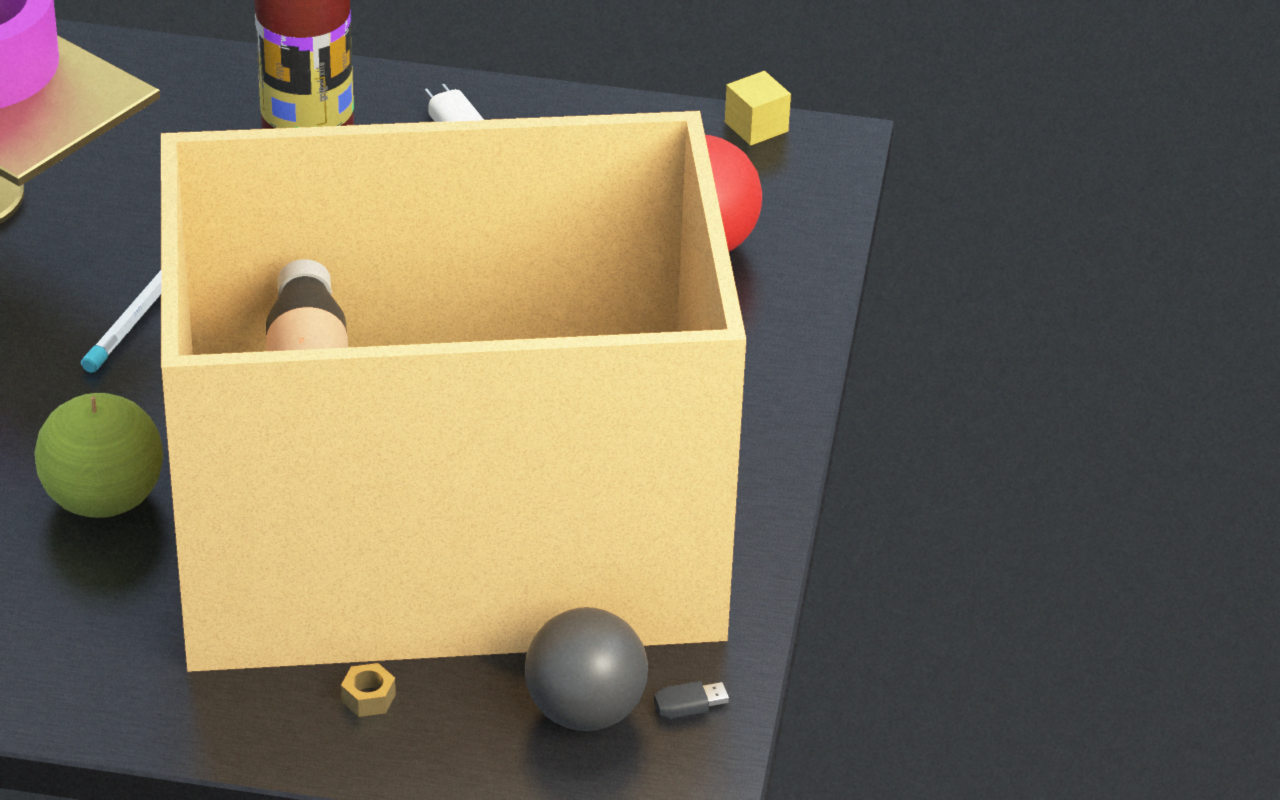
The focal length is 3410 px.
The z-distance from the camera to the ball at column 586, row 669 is 1.8 meters.
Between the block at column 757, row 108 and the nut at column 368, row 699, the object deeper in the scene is the block.
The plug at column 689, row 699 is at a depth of 1.9 meters.
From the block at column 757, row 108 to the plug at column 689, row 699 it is 0.5 meters.
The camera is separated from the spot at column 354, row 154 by 1.9 meters.
